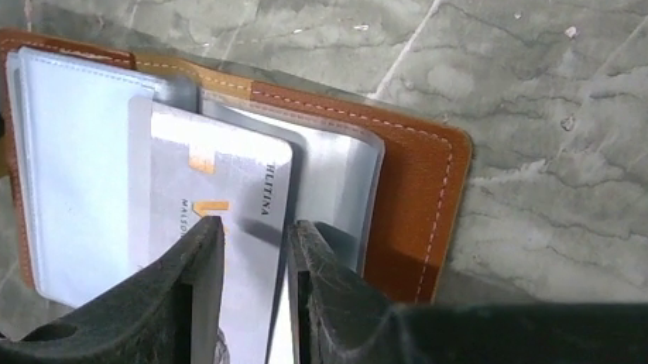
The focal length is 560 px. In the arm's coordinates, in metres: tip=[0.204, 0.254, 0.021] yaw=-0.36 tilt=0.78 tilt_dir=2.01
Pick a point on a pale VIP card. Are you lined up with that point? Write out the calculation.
Pale VIP card: at (212, 165)
Spot straight below the gripper: (270, 221)
Error right in the picture ≈ -0.019 m
Error up in the picture ≈ 0.012 m
Picture right, in the arm's axes = (cos(yaw), sin(yaw)) = (cos(-0.36), sin(-0.36)) = (0.936, -0.352)
Picture up, in the arm's axes = (-sin(yaw), cos(yaw)) = (0.352, 0.936)
Move = error right × picture right + error up × picture up = -0.019 × (0.936, -0.352) + 0.012 × (0.352, 0.936) = (-0.014, 0.018) m
Goal = tip + move = (0.204, 0.254) + (-0.014, 0.018) = (0.190, 0.272) m
Distance to move = √((-0.014)² + 0.018²) = 0.023 m
Lined up (within 0.02 m)? 0.023 ≥ 0.02, so no
